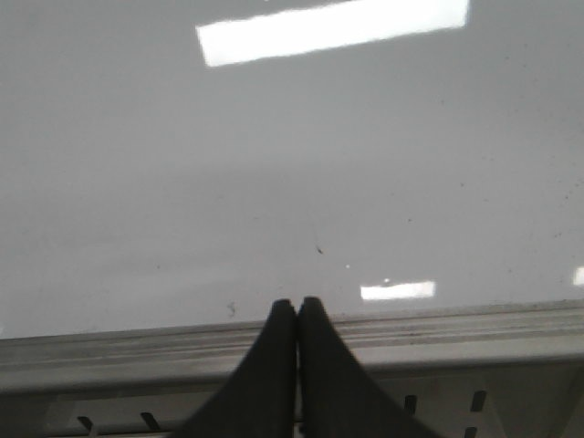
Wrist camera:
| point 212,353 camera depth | 167 mm |
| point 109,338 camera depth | 174 mm |
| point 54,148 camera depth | 192 mm |
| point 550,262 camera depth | 177 mm |
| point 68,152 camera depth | 192 mm |
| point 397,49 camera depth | 189 mm |
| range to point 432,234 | 181 mm |
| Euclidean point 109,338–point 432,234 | 134 mm |
